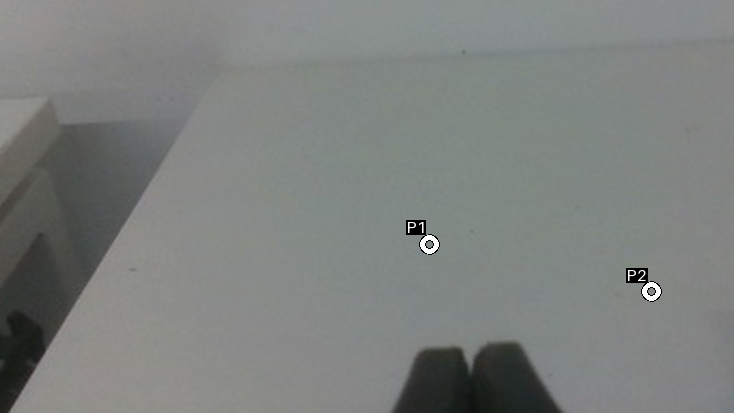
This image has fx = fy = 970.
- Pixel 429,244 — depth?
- 443 mm
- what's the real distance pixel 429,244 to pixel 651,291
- 103 mm
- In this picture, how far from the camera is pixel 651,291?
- 393 mm
